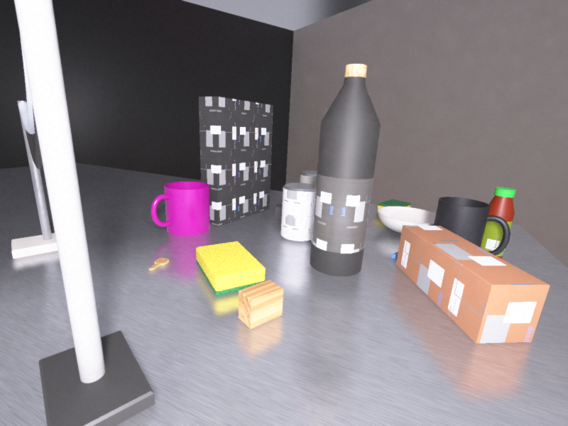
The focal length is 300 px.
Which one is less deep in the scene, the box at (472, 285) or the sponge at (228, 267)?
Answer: The box.
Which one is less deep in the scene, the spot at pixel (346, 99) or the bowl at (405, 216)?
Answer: The spot at pixel (346, 99).
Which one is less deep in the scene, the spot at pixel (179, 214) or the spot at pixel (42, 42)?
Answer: The spot at pixel (42, 42).
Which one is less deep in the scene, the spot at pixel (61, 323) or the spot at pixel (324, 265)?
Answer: The spot at pixel (61, 323).
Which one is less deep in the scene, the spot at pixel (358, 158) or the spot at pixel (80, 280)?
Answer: The spot at pixel (80, 280).
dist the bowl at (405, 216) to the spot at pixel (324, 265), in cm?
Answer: 38.4 centimeters.
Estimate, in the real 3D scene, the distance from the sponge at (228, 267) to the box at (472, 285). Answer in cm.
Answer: 30.4 centimeters.
